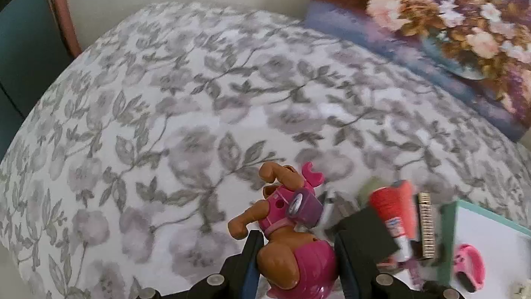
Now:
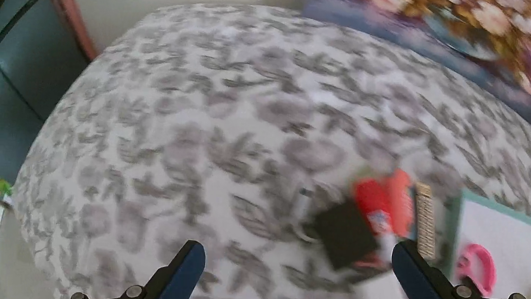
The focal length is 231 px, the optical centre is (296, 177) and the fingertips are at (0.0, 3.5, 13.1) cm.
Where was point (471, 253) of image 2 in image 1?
[464, 252]
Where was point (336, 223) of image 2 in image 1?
[356, 228]
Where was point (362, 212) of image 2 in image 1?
[381, 219]
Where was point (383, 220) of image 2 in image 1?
[398, 225]
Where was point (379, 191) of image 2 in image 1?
[394, 200]
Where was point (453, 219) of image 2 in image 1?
[449, 223]
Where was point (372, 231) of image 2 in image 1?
[390, 235]
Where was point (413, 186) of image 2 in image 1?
[416, 194]
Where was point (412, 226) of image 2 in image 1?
[417, 229]
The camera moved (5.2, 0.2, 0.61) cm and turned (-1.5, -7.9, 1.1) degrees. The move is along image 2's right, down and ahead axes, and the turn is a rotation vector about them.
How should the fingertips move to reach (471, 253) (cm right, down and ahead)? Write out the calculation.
In image 1: (464, 252)
Lens distortion: too large to triangulate
Depth by eye ≈ 18.8 cm
Right of the camera ≈ 19.1 cm
Down from the camera ≈ 8.2 cm
From the fingertips = (right, down, depth) − fingertips = (19.1, 8.2, 18.8) − (0.0, 3.5, 13.1) = (19.1, 4.7, 5.7) cm
Would closing now pinch that exact spot? no
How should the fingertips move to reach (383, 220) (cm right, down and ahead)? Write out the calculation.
In image 1: (398, 225)
Lens distortion: too large to triangulate
Depth by eye ≈ 18.3 cm
Right of the camera ≈ 7.3 cm
Down from the camera ≈ 3.6 cm
From the fingertips = (right, down, depth) − fingertips = (7.3, 3.6, 18.3) − (0.0, 3.5, 13.1) = (7.3, 0.1, 5.2) cm
Would closing now pinch that exact spot? no
